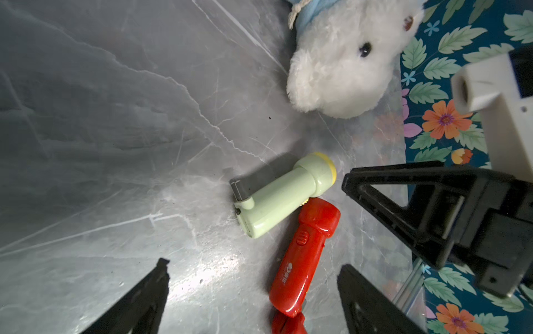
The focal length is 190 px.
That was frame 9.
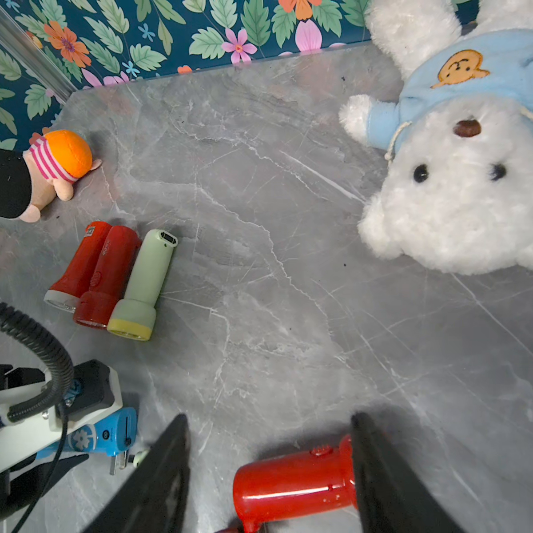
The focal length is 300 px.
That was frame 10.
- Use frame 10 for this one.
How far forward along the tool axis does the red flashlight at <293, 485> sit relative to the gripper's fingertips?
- 6.1 cm
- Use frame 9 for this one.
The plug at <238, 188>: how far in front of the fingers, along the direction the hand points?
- 8.9 cm
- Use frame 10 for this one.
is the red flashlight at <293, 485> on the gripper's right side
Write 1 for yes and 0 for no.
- 1
